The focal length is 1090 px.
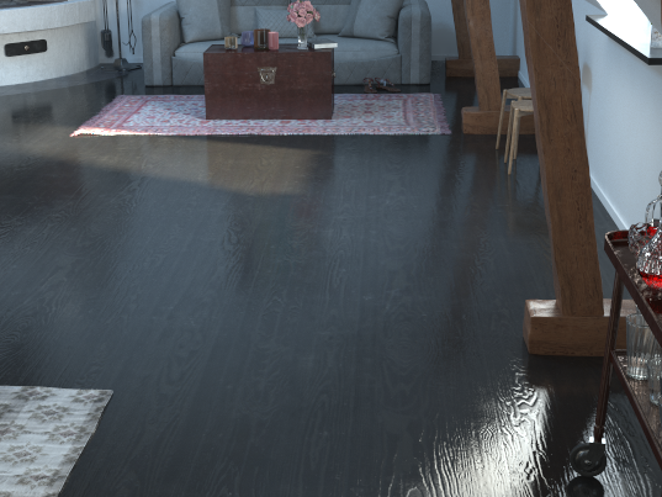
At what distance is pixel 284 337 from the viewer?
4143mm

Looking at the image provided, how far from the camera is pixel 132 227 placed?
546cm

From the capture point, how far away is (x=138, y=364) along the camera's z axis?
3915 mm

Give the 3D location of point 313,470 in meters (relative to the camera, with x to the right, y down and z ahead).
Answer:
(-0.05, 0.65, 3.22)

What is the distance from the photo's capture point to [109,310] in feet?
14.5

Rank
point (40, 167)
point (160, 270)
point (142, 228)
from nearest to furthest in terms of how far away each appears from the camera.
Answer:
point (160, 270), point (142, 228), point (40, 167)

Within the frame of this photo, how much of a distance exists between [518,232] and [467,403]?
1874 millimetres

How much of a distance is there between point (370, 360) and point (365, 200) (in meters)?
2.06

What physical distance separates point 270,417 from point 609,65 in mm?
3059

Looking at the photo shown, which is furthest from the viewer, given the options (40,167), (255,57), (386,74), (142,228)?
(386,74)

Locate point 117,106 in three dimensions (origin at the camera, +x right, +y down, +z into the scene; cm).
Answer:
(-166, -110, 841)

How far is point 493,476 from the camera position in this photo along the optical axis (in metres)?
3.19

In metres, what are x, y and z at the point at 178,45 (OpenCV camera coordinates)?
(-1.33, -1.77, 9.39)

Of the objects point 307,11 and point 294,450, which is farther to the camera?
point 307,11

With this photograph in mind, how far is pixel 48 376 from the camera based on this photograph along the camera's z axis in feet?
12.5

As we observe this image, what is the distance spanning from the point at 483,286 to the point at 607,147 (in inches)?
59.0

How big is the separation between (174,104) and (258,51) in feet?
3.35

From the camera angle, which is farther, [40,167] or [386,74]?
[386,74]

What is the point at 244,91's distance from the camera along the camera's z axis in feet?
25.7

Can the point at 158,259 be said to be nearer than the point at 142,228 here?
Yes

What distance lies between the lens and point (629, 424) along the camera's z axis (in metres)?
3.49

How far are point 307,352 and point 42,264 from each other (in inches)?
61.9

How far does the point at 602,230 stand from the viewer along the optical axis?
537 centimetres
